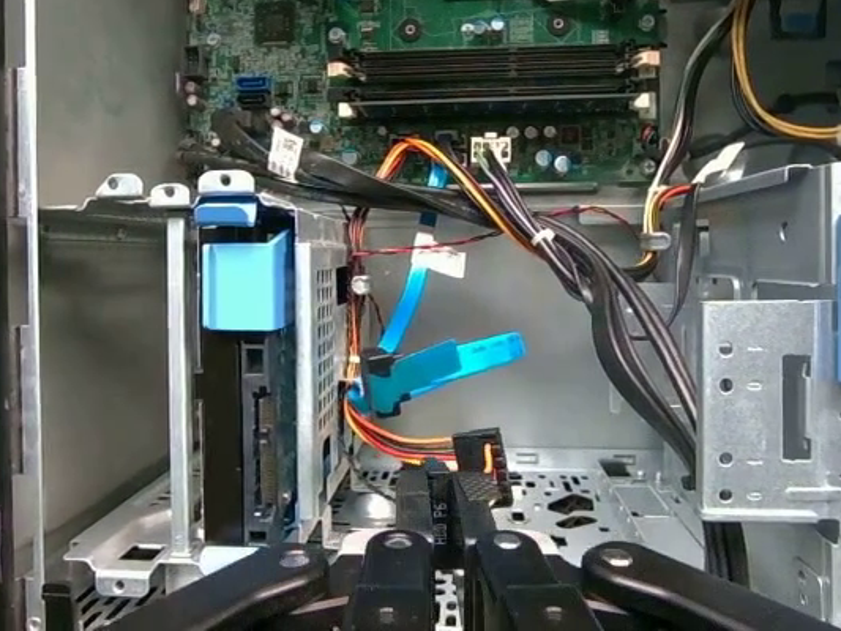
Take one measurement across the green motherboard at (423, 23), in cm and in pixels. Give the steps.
Physical size: about 24.3 cm
Edge pixels: (190, 15), (660, 33)
Apparent size = sqrt((660 - 190)^2 + (33 - 15)^2) = 470 px
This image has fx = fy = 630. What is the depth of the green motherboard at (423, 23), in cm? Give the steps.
Distance from the camera = focal length * physical size / apparent size = 630 * 24.3 / 470 = 32.6 cm
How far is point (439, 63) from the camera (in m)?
0.31
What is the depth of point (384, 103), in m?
0.29
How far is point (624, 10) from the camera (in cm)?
30.7
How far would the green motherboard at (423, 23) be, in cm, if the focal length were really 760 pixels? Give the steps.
Distance from the camera = focal length * physical size / apparent size = 760 * 24.3 / 470 = 39.3 cm
